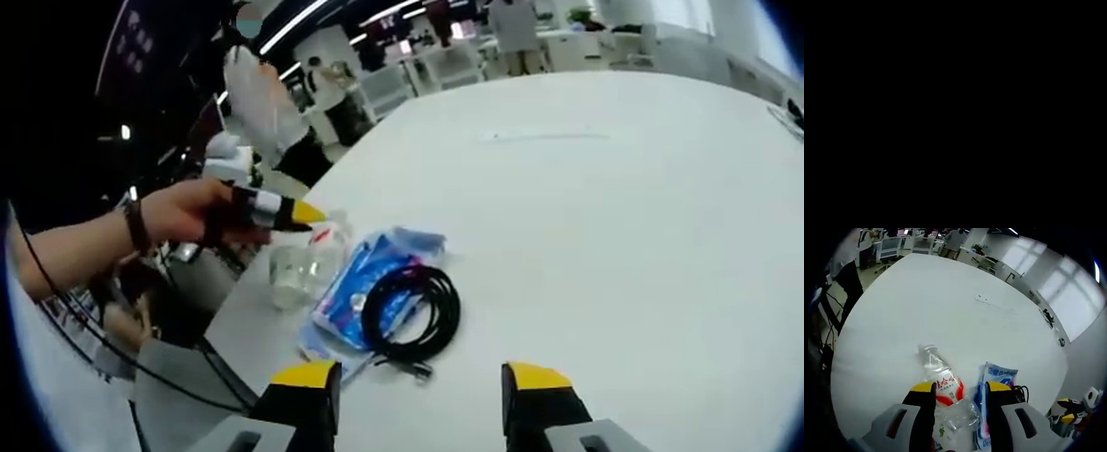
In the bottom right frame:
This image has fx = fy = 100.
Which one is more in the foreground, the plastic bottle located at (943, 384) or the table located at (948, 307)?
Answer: It's the plastic bottle.
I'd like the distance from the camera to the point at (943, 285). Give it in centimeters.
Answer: The camera is 35.5 cm from the point at (943, 285).
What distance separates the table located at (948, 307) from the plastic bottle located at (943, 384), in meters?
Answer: They're about 0.232 m apart.
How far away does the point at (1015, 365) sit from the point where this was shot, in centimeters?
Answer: Close to 28.1 cm.
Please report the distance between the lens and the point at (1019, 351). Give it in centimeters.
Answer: The camera is 33.0 cm from the point at (1019, 351).
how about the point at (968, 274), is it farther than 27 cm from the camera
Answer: yes
